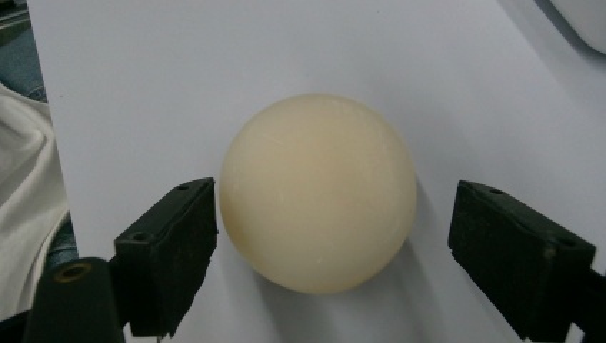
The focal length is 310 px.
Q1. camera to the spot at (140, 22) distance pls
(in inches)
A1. Around 6.4 inches.

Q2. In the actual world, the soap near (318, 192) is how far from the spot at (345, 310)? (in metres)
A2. Around 0.051 metres.

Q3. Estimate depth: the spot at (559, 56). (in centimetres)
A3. Around 14.4 centimetres.

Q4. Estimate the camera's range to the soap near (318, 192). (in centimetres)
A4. Around 9.9 centimetres.

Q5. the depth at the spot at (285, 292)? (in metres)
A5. Around 0.121 metres.

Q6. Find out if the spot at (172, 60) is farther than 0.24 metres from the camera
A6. No.

